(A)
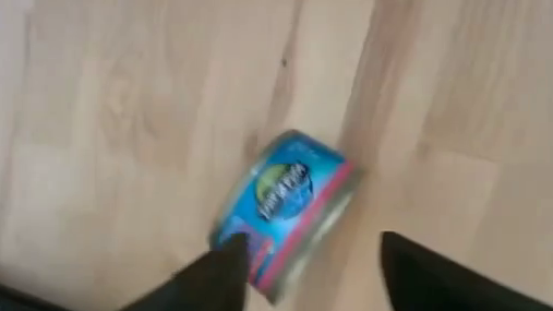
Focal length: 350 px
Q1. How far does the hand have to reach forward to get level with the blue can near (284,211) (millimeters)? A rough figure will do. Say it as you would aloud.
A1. Fifty-two millimetres

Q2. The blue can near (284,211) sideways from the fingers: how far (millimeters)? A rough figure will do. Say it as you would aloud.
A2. Left: seven millimetres

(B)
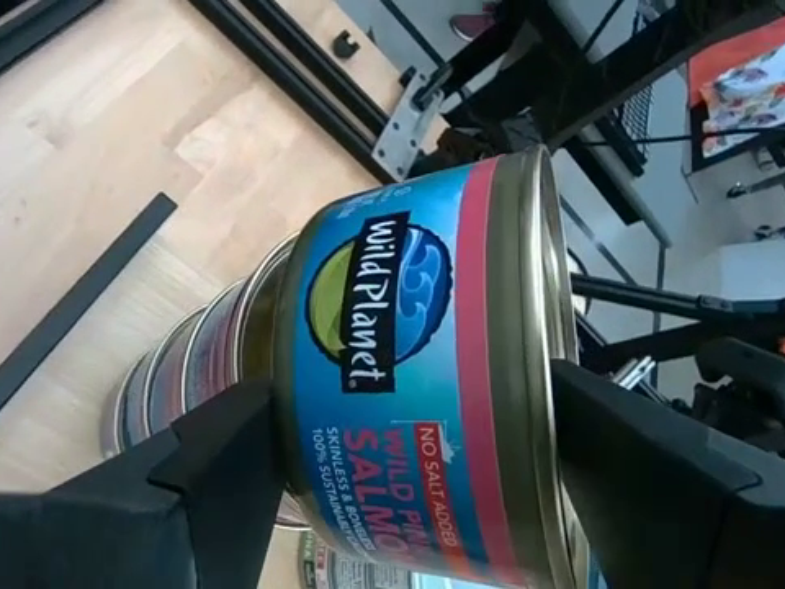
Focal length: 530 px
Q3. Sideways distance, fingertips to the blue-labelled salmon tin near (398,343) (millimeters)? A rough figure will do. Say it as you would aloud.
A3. Left: five millimetres

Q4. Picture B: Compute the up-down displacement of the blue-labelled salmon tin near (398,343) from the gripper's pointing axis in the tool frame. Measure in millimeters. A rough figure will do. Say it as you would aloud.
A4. Up: eighteen millimetres

